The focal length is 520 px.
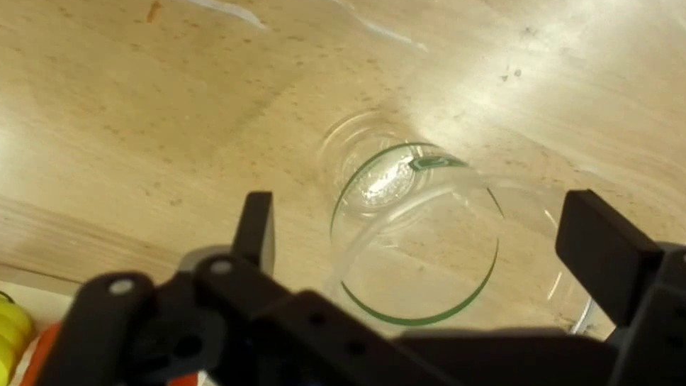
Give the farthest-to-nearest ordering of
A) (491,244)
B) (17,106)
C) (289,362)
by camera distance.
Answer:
(491,244) → (17,106) → (289,362)

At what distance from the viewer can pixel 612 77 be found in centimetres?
30.8

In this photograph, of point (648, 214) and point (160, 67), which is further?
point (648, 214)

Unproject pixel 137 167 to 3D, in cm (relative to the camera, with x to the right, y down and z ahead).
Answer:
(-11.1, -1.4, 27.9)

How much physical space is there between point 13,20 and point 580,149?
0.318 metres

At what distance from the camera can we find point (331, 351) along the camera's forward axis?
8.2cm

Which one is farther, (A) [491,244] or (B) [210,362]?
(A) [491,244]

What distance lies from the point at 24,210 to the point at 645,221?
38.9 cm

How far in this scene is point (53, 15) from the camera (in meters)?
0.242

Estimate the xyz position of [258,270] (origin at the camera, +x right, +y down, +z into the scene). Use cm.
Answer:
(-1.8, 1.7, 11.2)

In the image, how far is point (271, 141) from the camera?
0.941 feet

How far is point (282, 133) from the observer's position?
11.26 inches

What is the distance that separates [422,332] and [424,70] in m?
0.214

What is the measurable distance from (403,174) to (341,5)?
10.5 cm

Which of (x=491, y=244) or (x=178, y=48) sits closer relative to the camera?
(x=178, y=48)

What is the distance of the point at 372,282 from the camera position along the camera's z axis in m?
0.348

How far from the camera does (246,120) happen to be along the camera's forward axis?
0.916 ft

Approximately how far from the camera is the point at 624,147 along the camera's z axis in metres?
0.332

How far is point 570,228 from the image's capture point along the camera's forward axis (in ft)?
0.511

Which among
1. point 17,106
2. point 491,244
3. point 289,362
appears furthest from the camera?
point 491,244

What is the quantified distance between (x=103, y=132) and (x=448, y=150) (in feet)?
0.635

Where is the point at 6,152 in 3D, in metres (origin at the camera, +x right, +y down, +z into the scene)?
(-0.172, -0.021, 0.264)

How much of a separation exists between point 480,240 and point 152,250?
0.209m
